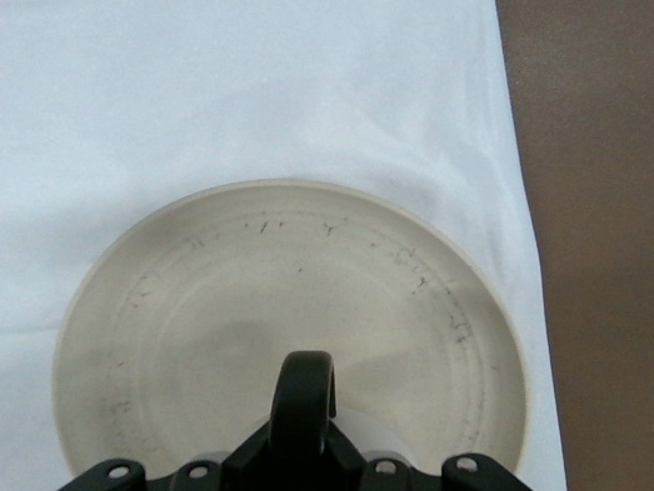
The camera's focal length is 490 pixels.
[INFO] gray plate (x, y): column 308, row 276
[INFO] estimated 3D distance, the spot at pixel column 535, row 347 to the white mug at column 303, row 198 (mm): no white mug in this image
